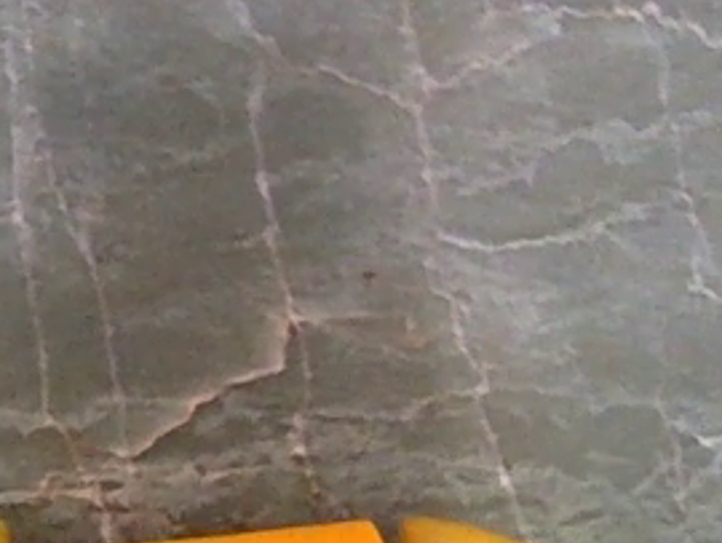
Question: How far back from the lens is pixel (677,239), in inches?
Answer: 4

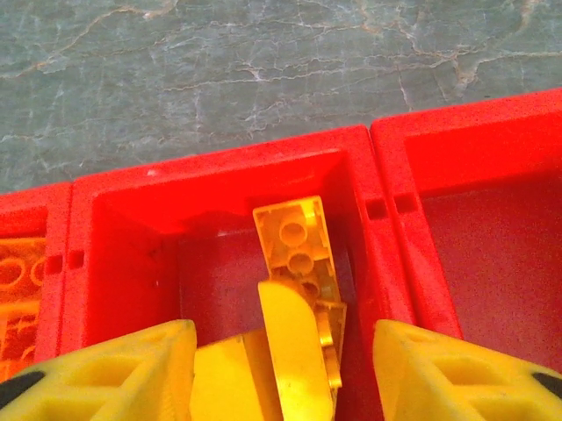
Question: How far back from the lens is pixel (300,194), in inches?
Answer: 6

